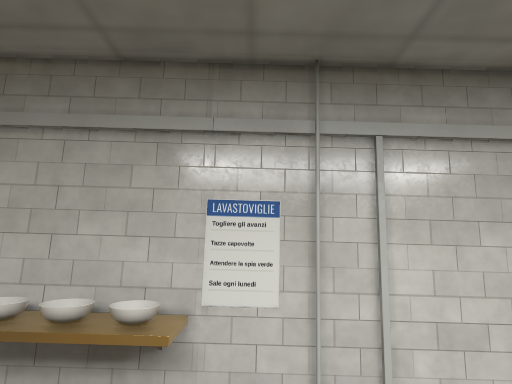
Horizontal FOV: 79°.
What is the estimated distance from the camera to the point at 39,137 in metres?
1.33

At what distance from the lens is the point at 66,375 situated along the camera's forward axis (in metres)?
1.18

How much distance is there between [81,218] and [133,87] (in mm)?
606

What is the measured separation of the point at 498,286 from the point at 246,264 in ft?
3.31

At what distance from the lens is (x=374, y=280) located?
1.24 meters

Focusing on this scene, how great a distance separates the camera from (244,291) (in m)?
1.23

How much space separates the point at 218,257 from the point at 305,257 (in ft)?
1.15

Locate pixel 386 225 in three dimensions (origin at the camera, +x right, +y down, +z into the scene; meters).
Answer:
(0.536, 0.138, 1.276)

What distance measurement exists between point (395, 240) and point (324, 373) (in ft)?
1.93

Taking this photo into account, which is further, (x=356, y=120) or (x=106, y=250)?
(x=356, y=120)

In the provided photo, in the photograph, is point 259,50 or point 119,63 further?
point 119,63

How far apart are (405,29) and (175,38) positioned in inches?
34.54

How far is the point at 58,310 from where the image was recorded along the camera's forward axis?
100.8cm

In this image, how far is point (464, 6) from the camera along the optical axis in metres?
1.03

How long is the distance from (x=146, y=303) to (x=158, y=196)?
420 millimetres

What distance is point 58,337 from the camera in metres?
0.94

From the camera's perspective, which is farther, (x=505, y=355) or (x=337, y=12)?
(x=505, y=355)

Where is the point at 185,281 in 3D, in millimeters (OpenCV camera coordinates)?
(-281, 356, 1237)

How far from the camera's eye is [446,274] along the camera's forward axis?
124.3cm

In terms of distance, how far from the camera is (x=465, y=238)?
1267 millimetres

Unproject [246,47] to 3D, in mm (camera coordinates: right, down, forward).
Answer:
(-39, -595, 1279)
